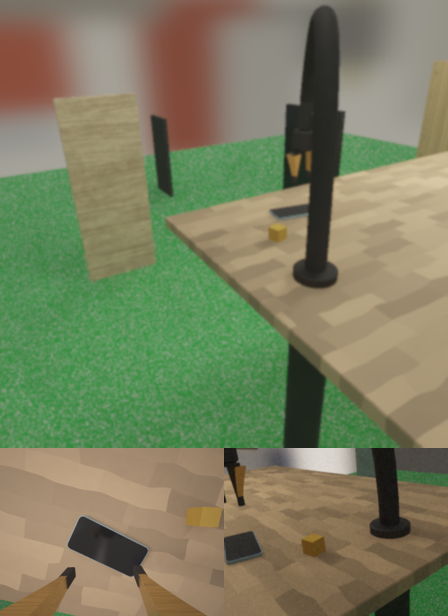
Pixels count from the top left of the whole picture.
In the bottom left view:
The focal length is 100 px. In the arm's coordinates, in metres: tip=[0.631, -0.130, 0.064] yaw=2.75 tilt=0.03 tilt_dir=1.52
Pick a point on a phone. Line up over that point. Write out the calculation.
Phone: pixel (106, 546)
Spot straight below the gripper: (107, 545)
Offset right in the picture ~ -0.002 m
Offset up in the picture ~ -0.001 m
Picture right, in the arm's axes = (cos(yaw), sin(yaw)) = (cos(2.75), sin(2.75)) = (-0.924, 0.382)
Picture up, in the arm's axes = (-sin(yaw), cos(yaw)) = (-0.382, -0.924)
Move = offset right * picture right + offset up * picture up = -0.002 * (-0.924, 0.382) + (-0.001) * (-0.382, -0.924) = (0.002, 0.000) m
Target = tip + move = (0.631, -0.130) + (0.002, 0.000) = (0.633, -0.130) m
Length of the move = sqrt(0.002**2 + 0.000**2) = 0.002 m
Lined up already (within 0.02 m)? 0.002 < 0.02, so yes
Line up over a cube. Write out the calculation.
Cube: pixel (204, 516)
Spot straight below the gripper: (107, 545)
Offset right in the picture ~ 0.160 m
Offset up in the picture ~ 0.052 m
Picture right, in the arm's axes = (cos(yaw), sin(yaw)) = (cos(2.75), sin(2.75)) = (-0.924, 0.382)
Picture up, in the arm's axes = (-sin(yaw), cos(yaw)) = (-0.382, -0.924)
Move = offset right * picture right + offset up * picture up = 0.160 * (-0.924, 0.382) + 0.052 * (-0.382, -0.924) = (-0.168, 0.013) m
Target = tip + move = (0.631, -0.130) + (-0.168, 0.013) = (0.463, -0.117) m
Length of the move = sqrt((-0.168)**2 + 0.013**2) = 0.169 m
Lined up already (within 0.02 m)? 0.169 >= 0.02, so no
